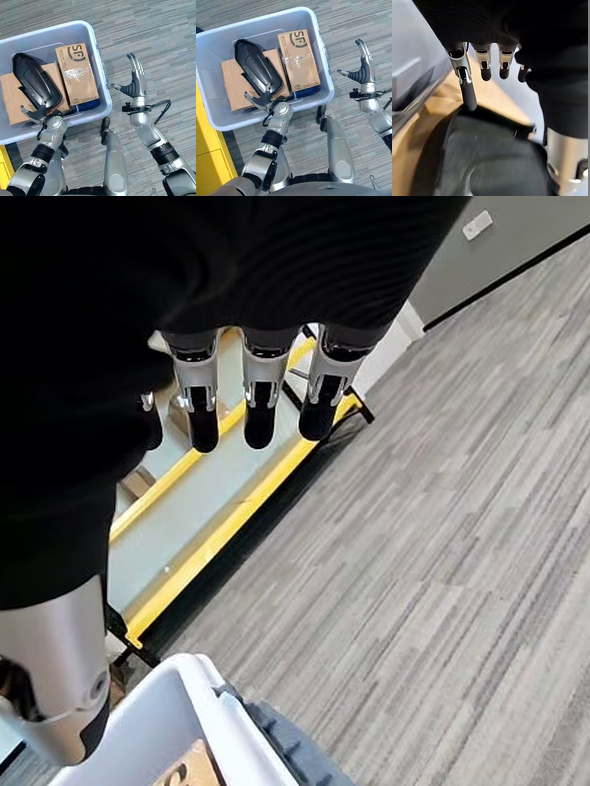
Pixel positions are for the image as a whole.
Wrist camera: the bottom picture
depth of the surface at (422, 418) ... 55.2 inches.
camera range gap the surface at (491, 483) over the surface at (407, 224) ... 32.7 inches.
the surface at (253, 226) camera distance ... 2.4 inches.
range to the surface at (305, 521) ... 54.9 inches.
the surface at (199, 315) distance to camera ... 3.3 inches.
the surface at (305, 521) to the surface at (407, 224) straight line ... 52.6 inches.
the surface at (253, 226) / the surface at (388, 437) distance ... 57.5 inches.
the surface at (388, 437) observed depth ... 58.0 inches.
